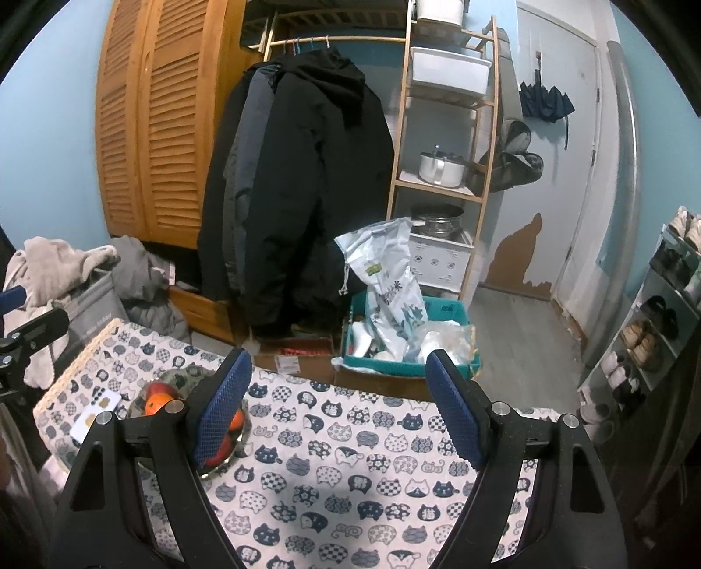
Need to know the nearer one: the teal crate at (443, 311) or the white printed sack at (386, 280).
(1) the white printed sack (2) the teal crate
1

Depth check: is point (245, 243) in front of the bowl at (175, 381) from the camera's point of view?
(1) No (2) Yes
1

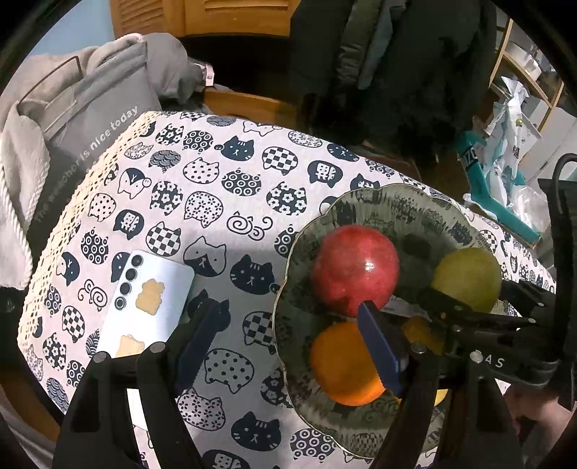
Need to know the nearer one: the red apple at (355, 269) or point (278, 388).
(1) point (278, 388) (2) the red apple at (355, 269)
2

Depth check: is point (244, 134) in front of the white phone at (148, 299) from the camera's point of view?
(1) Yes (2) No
2

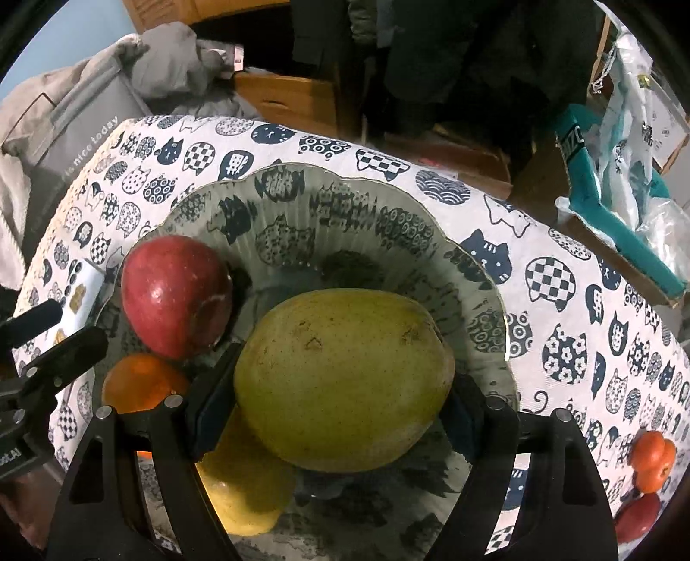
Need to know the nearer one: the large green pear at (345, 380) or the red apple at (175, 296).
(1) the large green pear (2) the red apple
1

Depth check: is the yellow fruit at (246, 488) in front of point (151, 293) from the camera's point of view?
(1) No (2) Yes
2

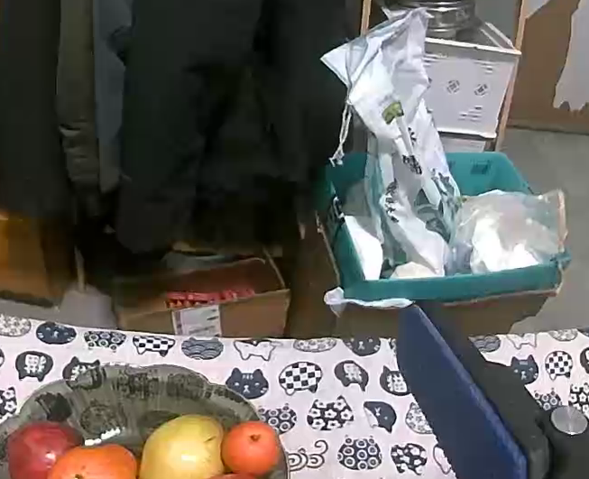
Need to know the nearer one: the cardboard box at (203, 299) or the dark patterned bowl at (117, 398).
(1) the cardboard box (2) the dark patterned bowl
2

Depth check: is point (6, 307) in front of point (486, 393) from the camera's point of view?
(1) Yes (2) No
2

